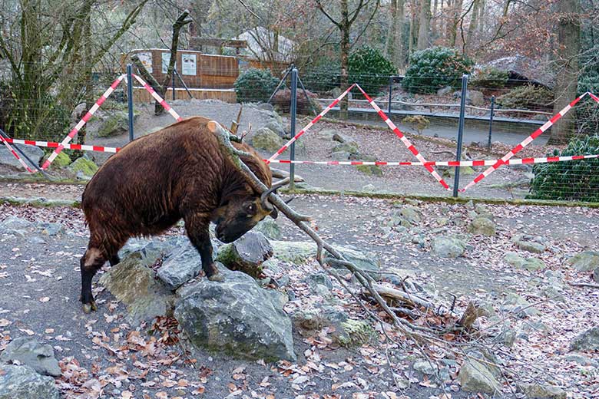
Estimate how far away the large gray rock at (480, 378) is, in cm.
428.5
